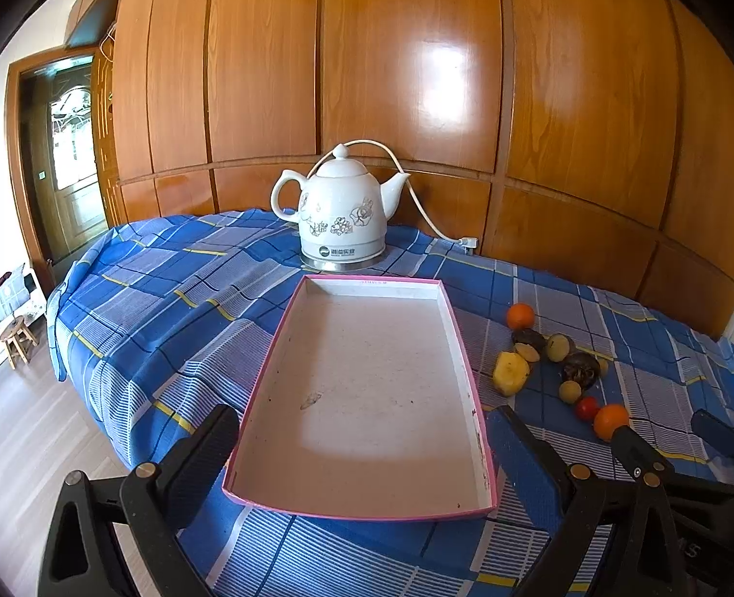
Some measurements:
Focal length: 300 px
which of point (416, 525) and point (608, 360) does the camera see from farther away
Point (608, 360).

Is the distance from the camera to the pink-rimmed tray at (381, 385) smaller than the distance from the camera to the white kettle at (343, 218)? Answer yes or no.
Yes.

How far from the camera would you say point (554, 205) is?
475 mm.

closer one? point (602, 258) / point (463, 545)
Point (463, 545).

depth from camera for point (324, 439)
225 mm.

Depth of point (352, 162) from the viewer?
447 mm.

